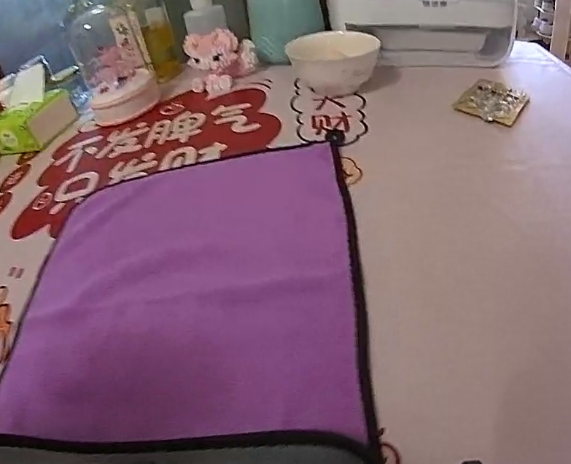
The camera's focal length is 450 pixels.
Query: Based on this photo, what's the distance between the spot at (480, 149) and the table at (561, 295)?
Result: 19.2 centimetres
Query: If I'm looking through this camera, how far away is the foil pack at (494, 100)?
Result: 49.3 centimetres
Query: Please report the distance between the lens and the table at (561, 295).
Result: 28.0 centimetres
